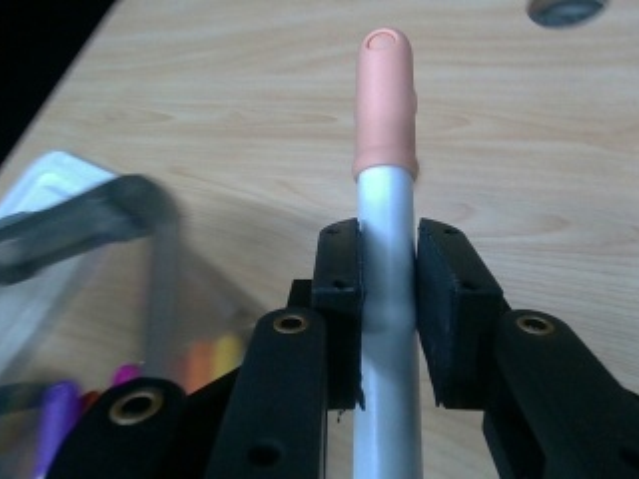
Q: Relative to the peach-capped marker at (386, 190), how far back does pixel (438, 170) sit in m? Reply in plain English.
A: Just about 0.161 m.
Q: Quick check: how far is pixel (338, 26) from the peach-capped marker at (386, 190) in m? Reply in plain English.
A: Around 0.314 m.
Q: Going by depth from the camera, is pixel (164, 208) the nearer one relative to pixel (402, 258)?
A: No.
Q: what depth is pixel (618, 26) at
Give it in m. Reply in plain English.
A: It's about 0.252 m away.
Q: Is pixel (252, 376) or is pixel (338, 26) the farther one from the camera? Reply in plain English.
A: Pixel (338, 26) is deeper.
Q: Not the pixel distance, the real one: how far is pixel (252, 376) from pixel (618, 26) in m? Reply in plain English.
A: The distance is about 0.308 m.
Q: From where this photo was taken, how far away is pixel (444, 456) in m? Reply in plain English.
A: Maybe 0.197 m.
